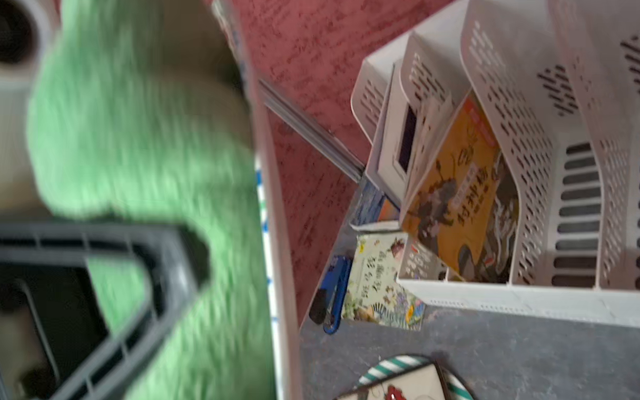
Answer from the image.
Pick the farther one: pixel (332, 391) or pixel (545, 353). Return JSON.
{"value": "pixel (332, 391)"}
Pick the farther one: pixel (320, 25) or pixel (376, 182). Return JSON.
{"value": "pixel (320, 25)"}
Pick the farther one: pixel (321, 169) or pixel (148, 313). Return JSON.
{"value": "pixel (321, 169)"}
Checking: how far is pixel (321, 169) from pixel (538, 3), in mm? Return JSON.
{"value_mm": 551}
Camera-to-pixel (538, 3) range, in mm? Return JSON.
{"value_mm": 423}
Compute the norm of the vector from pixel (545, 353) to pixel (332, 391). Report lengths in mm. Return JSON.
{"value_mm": 359}
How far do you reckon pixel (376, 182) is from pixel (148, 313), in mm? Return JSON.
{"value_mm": 411}
